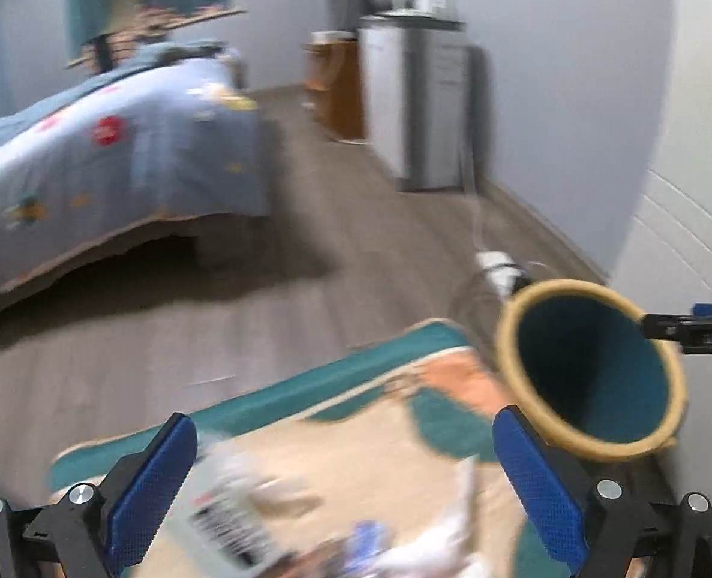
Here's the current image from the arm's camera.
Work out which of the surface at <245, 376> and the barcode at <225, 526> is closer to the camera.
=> the barcode at <225, 526>
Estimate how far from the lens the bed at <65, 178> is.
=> 66.5 centimetres
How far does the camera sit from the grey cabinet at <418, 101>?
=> 104.2 centimetres
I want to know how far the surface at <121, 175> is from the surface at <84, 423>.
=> 55.9 centimetres
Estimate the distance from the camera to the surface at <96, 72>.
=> 217.8 centimetres
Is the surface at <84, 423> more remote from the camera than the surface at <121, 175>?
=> no
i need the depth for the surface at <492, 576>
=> 22.0 centimetres
